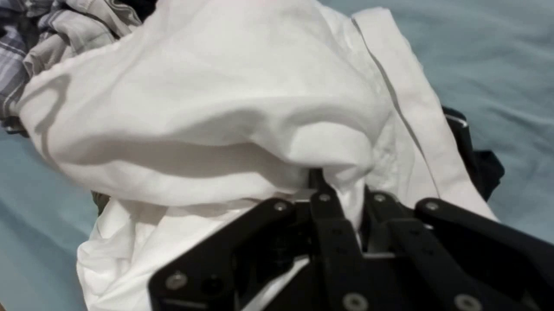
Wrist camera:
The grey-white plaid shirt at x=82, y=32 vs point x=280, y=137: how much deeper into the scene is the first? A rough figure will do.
The front-to-back separation from point x=280, y=137 back to the grey-white plaid shirt at x=82, y=32 is 217 mm.
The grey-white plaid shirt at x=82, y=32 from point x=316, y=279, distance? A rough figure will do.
The direct distance between the grey-white plaid shirt at x=82, y=32 and point x=316, y=279 works out to 382 mm.
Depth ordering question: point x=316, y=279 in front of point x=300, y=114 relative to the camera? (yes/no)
Yes
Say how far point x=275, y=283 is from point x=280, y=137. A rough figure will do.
The vector from point x=275, y=283 to point x=280, y=137 has a length of 56 mm.
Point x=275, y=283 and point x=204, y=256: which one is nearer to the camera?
Between point x=275, y=283 and point x=204, y=256, the one more in the foreground is point x=204, y=256.
